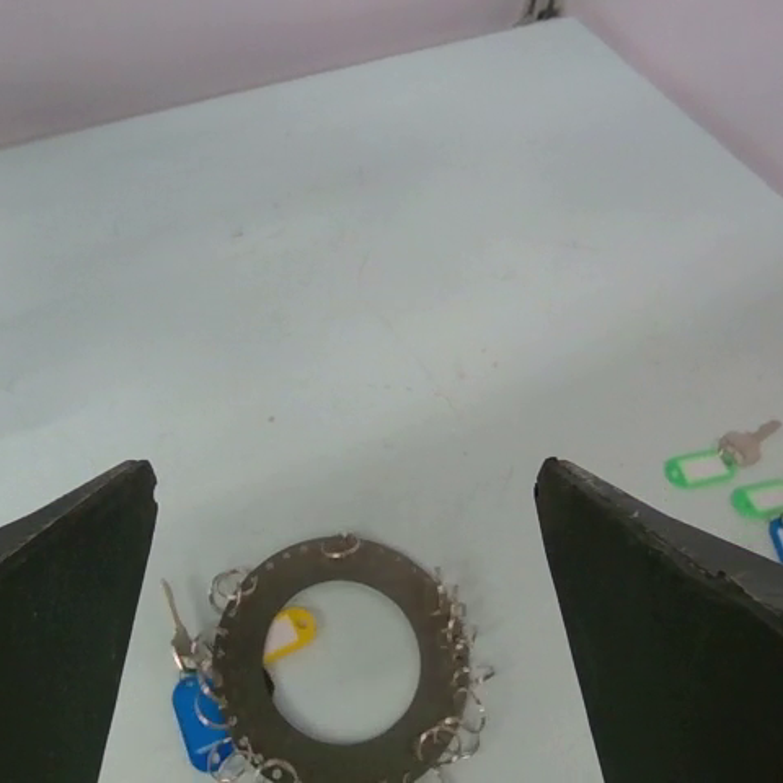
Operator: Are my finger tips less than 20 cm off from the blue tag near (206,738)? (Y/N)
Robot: N
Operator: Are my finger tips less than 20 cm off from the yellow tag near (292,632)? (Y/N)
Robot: N
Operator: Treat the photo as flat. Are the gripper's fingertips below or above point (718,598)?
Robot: above
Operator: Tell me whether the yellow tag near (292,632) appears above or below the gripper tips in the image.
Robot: below
